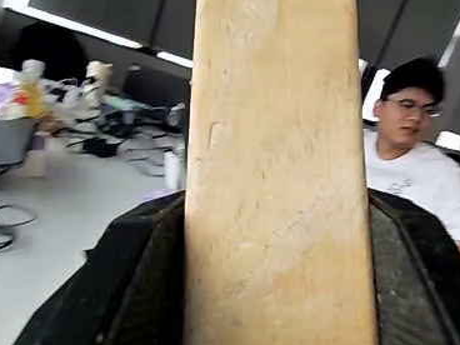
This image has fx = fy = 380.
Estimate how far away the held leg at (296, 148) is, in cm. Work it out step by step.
True size ≈ 3.9 cm
Opposite edges: (189, 148), (361, 148)
Size in pixels = 361 − 189 = 172 px
Distance = focal length × true size / size in pixels = 380 × 3.9 / 172 = 8.6 cm
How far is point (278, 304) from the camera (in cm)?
7.7
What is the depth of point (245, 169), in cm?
8.3
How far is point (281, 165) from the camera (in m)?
0.083
